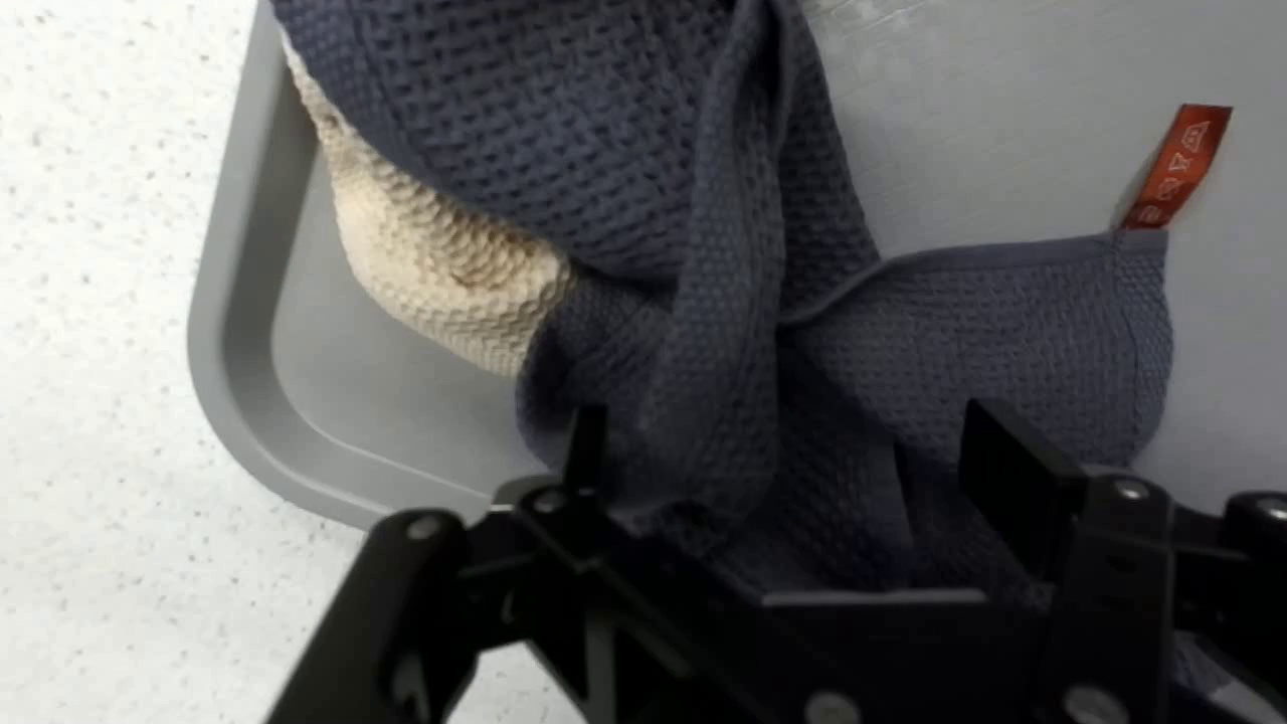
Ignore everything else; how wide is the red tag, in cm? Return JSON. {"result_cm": 1.4}
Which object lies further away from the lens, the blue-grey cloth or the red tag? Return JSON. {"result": "red tag"}
